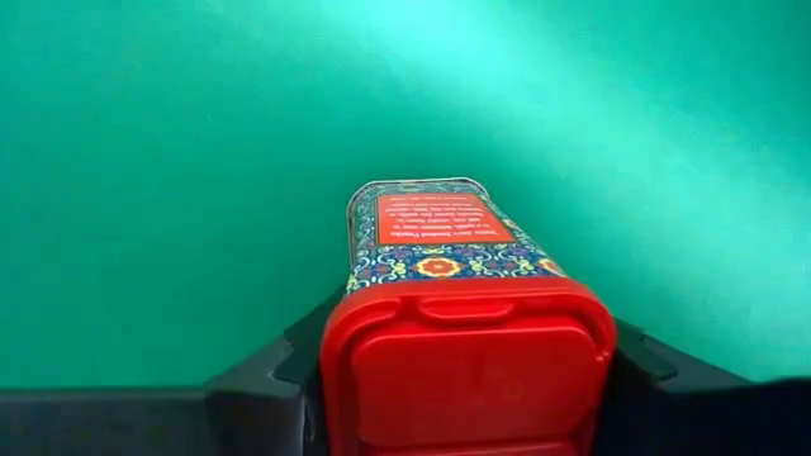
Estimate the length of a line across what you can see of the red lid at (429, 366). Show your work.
Physical span ≈ 4.6 cm
Edges: (321, 366), (607, 366)
Span in the image = 607 - 321 = 286 px
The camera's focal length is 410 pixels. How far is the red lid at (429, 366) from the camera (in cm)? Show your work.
Depth = focal length * physical span / span in the image = 410 * 4.6 / 286 = 6.6 cm
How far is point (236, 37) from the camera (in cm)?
14.8
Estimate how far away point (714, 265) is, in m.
0.162
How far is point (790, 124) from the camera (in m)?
0.146
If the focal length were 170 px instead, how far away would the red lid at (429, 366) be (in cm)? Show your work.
Depth = focal length * physical span / span in the image = 170 * 4.6 / 286 = 2.7 cm
